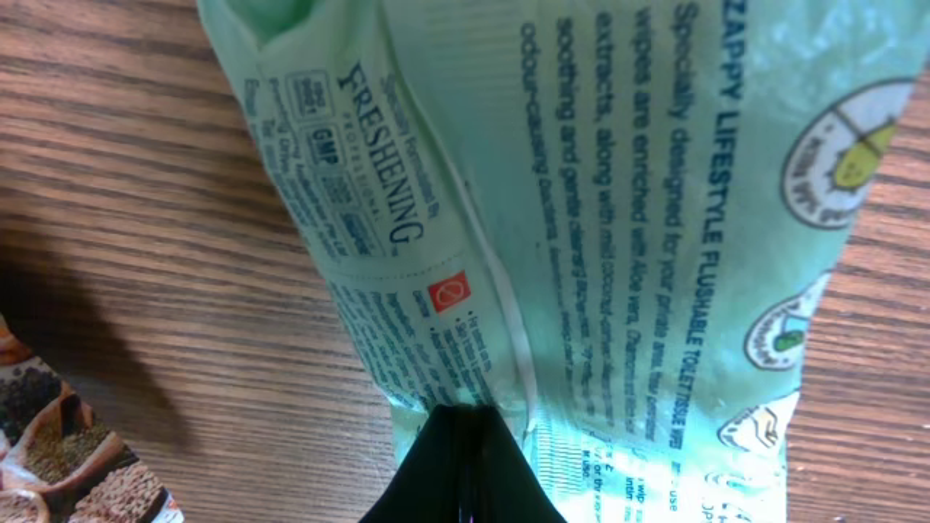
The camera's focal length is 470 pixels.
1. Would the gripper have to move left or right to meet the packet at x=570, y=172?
Right
